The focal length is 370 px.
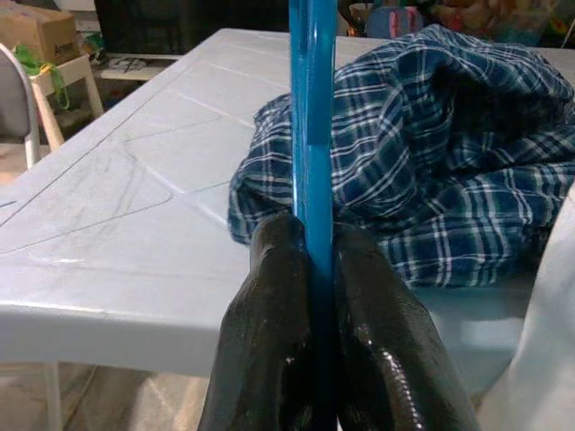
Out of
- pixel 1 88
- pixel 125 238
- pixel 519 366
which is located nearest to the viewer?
pixel 519 366

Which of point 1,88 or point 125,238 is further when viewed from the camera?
point 1,88

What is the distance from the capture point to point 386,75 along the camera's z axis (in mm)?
186

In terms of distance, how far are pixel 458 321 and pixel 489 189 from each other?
6.6 cm

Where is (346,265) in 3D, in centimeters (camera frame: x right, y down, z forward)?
(1.1, 1.0, 7.1)

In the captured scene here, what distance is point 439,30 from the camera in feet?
0.724

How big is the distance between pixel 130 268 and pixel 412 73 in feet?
0.567

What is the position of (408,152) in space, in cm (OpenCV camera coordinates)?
(5.6, -3.0, 17.4)

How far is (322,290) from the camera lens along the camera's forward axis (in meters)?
0.075

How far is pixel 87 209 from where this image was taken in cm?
22.7

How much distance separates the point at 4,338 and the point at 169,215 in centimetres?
10.1

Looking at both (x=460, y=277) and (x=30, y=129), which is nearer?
(x=460, y=277)

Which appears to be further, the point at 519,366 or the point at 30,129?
the point at 30,129

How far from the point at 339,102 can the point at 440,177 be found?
0.233 feet

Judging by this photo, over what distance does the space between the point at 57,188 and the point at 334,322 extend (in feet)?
0.806

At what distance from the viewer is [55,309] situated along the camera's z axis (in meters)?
0.166

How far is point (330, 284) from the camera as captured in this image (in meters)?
0.075

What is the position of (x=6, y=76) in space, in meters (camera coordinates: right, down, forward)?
(-0.547, -0.266, 0.701)

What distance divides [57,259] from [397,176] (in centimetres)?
17.7

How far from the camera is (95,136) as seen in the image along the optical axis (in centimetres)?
31.9

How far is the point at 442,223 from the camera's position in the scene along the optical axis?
175mm

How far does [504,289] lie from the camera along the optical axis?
0.176 metres

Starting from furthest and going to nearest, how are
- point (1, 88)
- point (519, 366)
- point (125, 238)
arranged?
point (1, 88), point (125, 238), point (519, 366)
